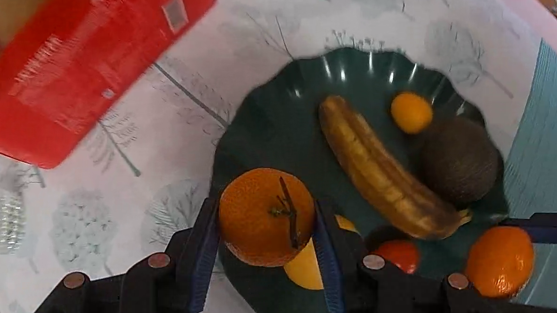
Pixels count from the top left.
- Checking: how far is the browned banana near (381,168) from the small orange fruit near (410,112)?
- Approx. 61 millimeters
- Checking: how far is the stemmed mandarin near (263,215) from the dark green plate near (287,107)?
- Approx. 143 millimeters
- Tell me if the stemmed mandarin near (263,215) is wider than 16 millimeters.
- Yes
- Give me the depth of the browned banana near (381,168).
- Approx. 177 millimeters
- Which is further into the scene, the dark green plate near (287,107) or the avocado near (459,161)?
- The dark green plate
